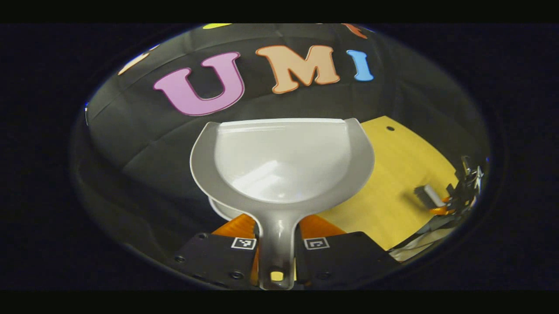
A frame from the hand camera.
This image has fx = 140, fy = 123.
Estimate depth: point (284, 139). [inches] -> 6.8 in
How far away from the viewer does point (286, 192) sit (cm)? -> 15.3 cm
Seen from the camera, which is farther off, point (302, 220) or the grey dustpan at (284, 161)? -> The grey dustpan at (284, 161)
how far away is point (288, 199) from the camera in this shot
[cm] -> 14.8 cm
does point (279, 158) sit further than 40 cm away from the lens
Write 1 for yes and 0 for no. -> 0
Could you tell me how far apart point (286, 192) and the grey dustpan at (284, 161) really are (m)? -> 0.041 m
